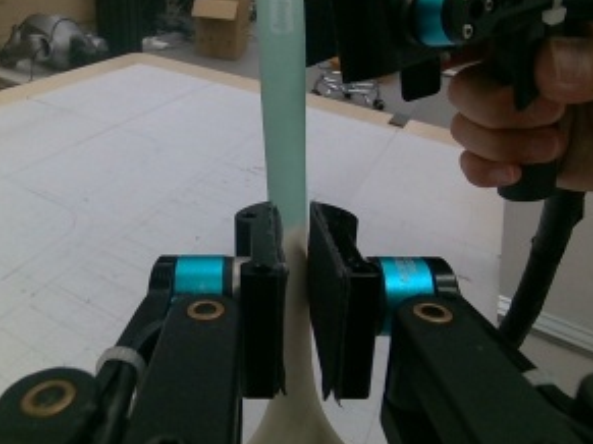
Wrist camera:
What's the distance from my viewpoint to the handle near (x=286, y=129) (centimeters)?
Approx. 10 centimeters
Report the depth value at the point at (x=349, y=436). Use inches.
Approx. 8 inches
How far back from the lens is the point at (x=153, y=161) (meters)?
Approx. 0.39 meters
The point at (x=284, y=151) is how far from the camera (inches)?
Approx. 4 inches
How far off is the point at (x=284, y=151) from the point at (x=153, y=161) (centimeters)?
Approx. 32 centimeters
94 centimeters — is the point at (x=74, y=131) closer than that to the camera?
Yes
